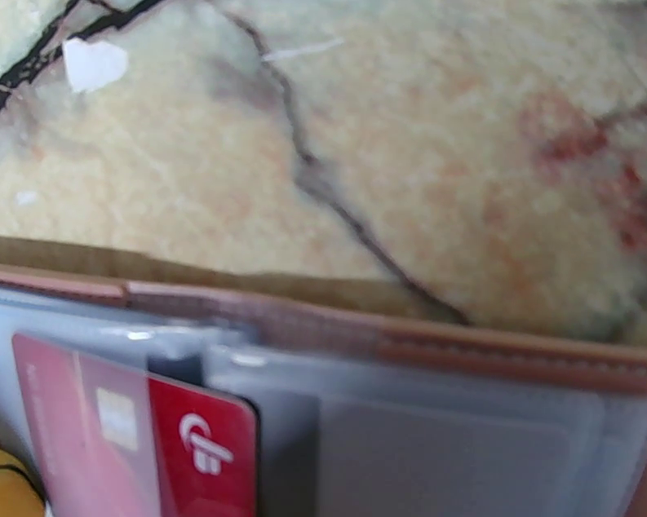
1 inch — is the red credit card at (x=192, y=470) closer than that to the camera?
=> No.
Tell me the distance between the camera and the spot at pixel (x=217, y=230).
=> About 3.4 inches from the camera.
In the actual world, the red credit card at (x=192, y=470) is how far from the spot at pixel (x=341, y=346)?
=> About 1.4 inches, straight-line.
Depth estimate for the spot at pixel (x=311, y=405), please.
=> Approximately 3.2 inches.
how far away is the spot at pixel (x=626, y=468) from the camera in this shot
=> About 2.7 inches from the camera.
